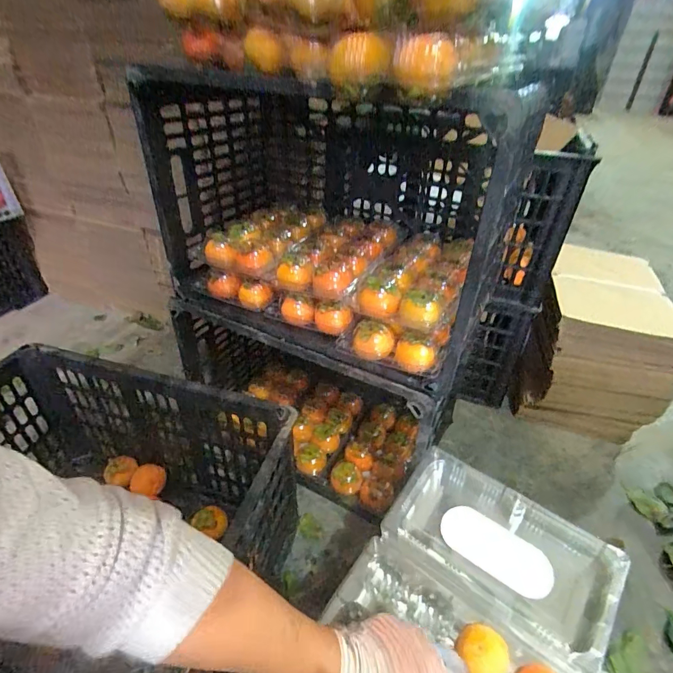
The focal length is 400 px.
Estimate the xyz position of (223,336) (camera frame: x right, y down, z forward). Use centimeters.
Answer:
(-24.3, 0.1, 86.2)

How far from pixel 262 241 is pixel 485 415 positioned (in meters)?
0.682

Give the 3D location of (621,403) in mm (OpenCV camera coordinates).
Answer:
(603, 141, 848)

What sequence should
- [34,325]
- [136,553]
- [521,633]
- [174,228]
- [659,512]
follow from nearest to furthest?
[136,553] < [521,633] < [174,228] < [659,512] < [34,325]

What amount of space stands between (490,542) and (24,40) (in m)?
1.410

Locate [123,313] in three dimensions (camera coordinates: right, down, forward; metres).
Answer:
(-0.699, -0.076, 1.311)

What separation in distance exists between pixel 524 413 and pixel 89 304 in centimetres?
136.4

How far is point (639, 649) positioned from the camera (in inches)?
23.66

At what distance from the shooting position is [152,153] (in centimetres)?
60.7

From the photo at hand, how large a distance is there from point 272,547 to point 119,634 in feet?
1.227

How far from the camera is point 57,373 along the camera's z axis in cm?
69.9

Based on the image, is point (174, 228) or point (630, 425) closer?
point (174, 228)

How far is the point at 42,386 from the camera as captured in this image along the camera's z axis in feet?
2.325

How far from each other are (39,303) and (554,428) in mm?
1608

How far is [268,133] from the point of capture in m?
0.729

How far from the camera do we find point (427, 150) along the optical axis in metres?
0.663

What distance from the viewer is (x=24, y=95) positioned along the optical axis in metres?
1.033

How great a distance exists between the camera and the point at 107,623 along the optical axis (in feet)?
0.876

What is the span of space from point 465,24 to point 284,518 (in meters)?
0.682

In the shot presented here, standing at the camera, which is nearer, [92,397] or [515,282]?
[92,397]

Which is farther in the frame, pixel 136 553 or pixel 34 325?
pixel 34 325

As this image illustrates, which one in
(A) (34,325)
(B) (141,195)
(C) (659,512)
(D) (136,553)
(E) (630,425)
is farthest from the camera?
(A) (34,325)

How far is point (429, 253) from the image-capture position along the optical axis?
635 mm
